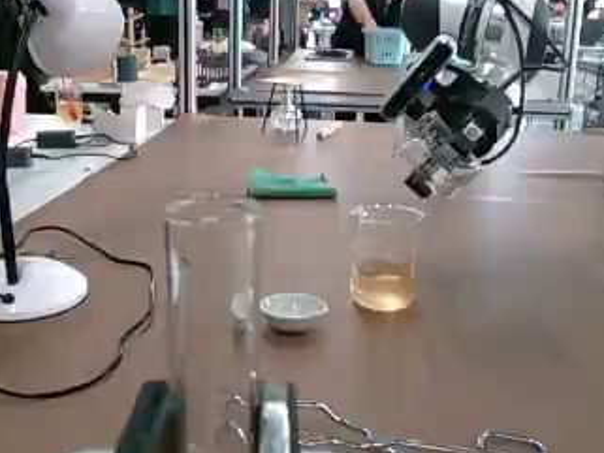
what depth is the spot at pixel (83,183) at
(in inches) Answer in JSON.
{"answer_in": 49.9}
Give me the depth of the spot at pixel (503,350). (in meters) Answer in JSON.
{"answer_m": 0.700}
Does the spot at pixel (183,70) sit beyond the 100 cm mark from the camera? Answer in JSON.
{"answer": true}
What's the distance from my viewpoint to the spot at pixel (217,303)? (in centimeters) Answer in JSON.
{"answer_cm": 13.9}
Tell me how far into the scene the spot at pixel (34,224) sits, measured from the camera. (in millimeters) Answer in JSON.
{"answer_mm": 1023}
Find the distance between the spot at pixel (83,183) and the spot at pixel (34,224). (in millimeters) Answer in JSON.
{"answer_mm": 256}
